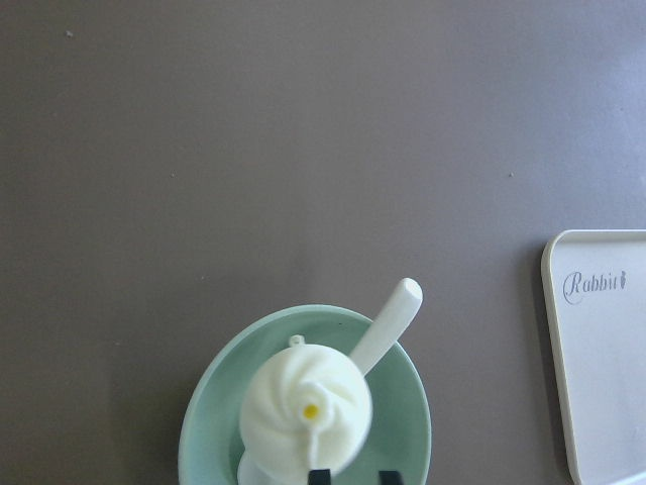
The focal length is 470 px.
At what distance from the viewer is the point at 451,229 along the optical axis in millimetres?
360

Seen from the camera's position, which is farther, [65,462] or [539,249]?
[539,249]

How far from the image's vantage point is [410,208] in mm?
346

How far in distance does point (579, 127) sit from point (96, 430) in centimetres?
46.3

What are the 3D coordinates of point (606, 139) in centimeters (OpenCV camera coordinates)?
(27.8, -10.3, 46.0)

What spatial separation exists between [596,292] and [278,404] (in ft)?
1.146

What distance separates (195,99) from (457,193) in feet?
0.676

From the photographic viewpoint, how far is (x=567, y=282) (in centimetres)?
40.3

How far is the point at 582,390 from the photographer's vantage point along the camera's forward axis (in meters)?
0.391

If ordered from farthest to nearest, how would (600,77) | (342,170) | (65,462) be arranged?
(600,77)
(342,170)
(65,462)

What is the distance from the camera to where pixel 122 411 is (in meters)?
0.247

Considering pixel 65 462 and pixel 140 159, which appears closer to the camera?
pixel 65 462

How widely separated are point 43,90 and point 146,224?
0.090 metres

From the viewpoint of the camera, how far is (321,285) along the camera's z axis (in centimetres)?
30.7

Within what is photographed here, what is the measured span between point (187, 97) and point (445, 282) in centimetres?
22.0

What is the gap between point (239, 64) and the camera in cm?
30.5

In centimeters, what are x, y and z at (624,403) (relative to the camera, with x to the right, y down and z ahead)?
(26.5, 13.9, 41.1)

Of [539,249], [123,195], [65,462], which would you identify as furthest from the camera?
[539,249]

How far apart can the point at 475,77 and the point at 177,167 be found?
0.862 ft

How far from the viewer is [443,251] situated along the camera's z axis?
354 millimetres

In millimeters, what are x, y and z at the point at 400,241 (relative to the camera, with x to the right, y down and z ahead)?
(55, -2, 338)

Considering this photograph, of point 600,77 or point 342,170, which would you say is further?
point 600,77

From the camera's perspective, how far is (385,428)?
10.79 inches
